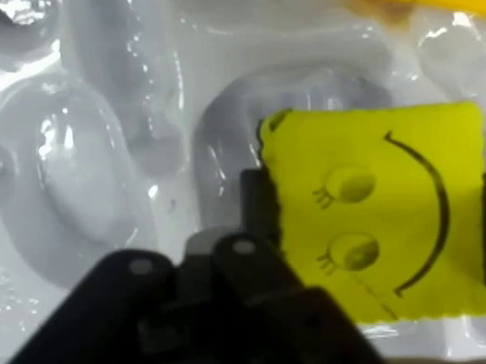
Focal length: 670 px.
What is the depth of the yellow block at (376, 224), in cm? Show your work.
True span ≈ 4.9 cm
Opposite edges: (369, 111), (383, 320)
Span in the image = sqrt((383 - 369)^2 + (320 - 111)^2) = 209 px
Depth = focal length * true span / span in the image = 670 * 4.9 / 209 = 15.7 cm
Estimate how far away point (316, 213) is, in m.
0.156
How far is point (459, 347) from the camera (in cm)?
21.5
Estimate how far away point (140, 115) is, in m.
0.189
